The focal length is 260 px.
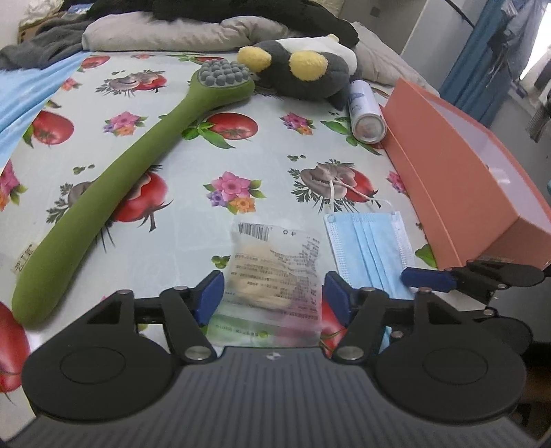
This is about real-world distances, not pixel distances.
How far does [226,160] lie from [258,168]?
38 millimetres

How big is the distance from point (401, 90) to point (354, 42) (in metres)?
0.331

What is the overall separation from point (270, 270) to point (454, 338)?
0.464 ft

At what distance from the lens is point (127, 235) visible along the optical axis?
186mm

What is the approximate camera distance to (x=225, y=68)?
34.2cm

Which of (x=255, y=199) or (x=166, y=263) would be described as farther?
(x=255, y=199)

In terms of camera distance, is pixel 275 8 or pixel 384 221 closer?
pixel 384 221

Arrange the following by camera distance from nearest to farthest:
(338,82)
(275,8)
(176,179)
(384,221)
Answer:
(176,179) < (384,221) < (338,82) < (275,8)

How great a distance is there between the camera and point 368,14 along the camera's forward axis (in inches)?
63.04

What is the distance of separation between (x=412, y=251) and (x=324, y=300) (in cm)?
13.8

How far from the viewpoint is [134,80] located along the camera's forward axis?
34.6 centimetres

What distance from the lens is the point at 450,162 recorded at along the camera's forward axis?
0.257 m

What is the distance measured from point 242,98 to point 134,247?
0.281 m

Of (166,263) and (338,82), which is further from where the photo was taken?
(338,82)

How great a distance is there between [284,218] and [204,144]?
0.132 metres

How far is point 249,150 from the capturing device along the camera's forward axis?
0.301m

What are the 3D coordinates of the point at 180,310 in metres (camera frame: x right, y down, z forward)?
(-0.032, 0.032, 0.080)

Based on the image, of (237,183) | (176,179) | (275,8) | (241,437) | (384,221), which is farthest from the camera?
(275,8)

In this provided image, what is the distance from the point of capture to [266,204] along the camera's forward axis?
252 mm

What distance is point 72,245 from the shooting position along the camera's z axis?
0.478ft

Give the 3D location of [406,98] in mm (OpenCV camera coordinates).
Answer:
(221, -199, 358)

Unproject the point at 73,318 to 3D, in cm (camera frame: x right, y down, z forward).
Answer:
(-14.2, 7.2, 13.0)

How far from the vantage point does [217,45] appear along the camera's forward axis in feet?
1.615
